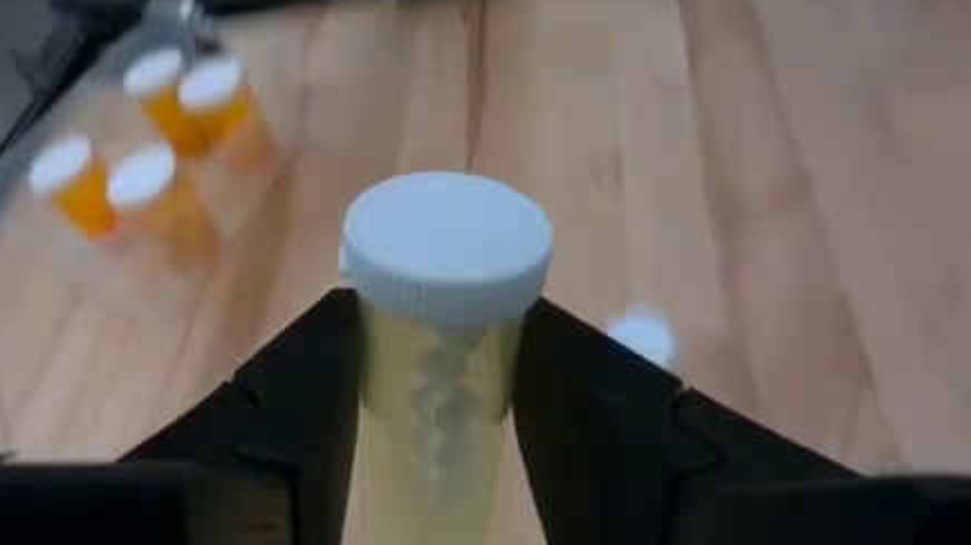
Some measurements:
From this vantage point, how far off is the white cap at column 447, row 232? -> 8.8 centimeters
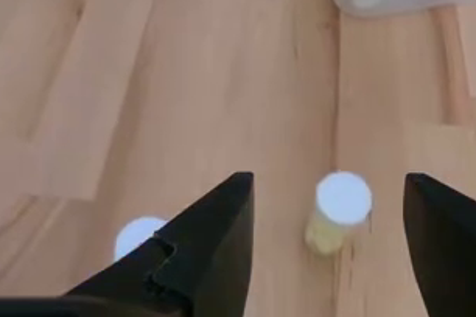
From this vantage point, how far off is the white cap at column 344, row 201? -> 23.4 centimeters
